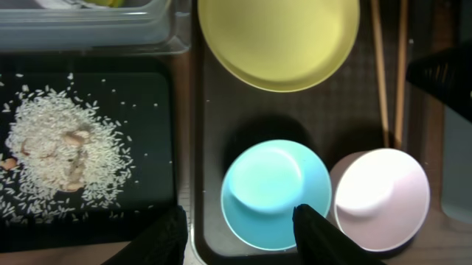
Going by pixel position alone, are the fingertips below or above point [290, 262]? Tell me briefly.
In the picture, the fingertips are above point [290, 262].

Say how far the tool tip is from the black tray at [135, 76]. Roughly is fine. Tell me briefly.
The black tray at [135, 76] is located 23cm from the end effector's fingertips.

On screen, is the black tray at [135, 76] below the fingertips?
No.

